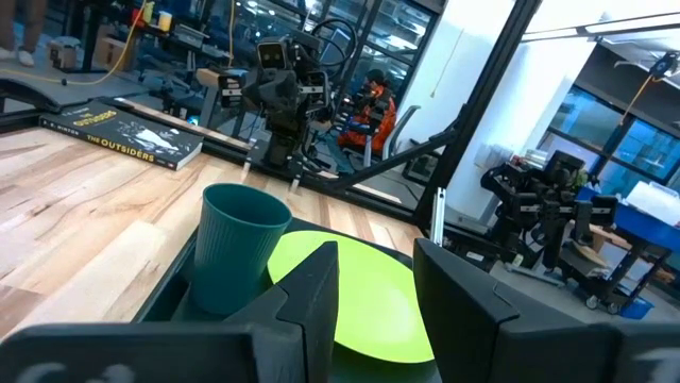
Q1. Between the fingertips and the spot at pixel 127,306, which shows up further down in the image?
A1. The spot at pixel 127,306

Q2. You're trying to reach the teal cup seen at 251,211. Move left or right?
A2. Left

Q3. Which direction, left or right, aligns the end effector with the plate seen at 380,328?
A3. Right

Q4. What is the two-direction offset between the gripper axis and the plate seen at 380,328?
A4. Right 33 millimeters, down 225 millimeters

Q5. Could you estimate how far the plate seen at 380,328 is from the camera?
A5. 397 millimeters

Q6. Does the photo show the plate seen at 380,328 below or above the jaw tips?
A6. Below

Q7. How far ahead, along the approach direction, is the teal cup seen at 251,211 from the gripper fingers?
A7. 223 millimeters

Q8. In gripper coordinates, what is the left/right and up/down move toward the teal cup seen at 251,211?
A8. Left 103 millimeters, down 78 millimeters

